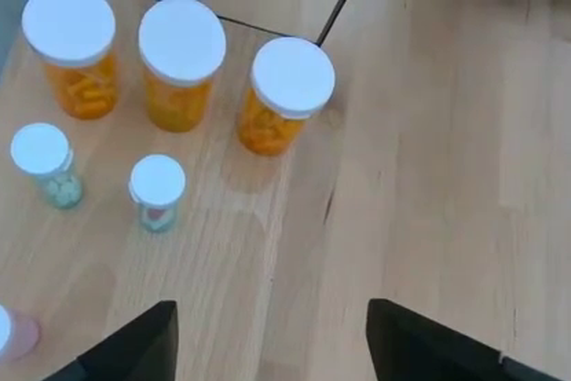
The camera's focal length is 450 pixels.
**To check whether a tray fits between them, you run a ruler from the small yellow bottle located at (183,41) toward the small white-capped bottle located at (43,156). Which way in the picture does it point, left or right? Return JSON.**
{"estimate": "left"}

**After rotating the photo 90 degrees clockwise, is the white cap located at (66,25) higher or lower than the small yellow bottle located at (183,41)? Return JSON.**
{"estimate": "higher"}

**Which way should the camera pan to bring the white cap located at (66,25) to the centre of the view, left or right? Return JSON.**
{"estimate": "left"}

